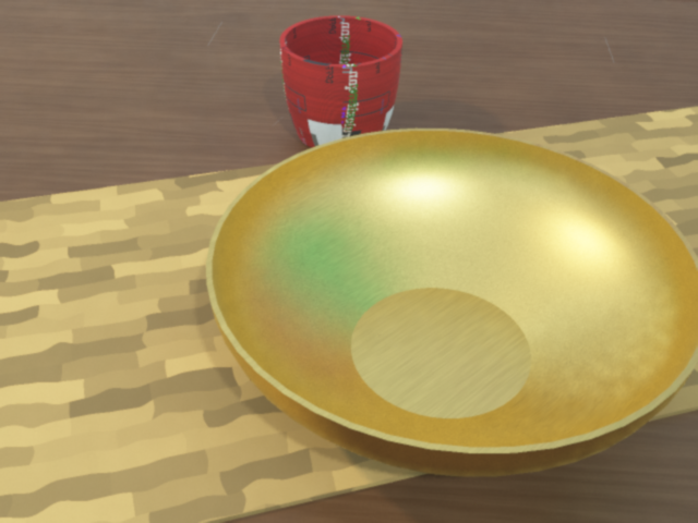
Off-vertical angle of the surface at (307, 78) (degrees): 1 deg
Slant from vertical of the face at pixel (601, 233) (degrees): 37 deg
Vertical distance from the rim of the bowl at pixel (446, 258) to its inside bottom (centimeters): 5.1cm
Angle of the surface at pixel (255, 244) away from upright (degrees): 33 deg
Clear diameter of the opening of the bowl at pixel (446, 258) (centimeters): 17.6cm
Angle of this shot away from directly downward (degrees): 50 deg
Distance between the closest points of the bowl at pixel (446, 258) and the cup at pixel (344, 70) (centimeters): 6.0cm
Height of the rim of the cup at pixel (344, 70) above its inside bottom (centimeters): 5.3cm
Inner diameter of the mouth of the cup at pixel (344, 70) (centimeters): 6.1cm
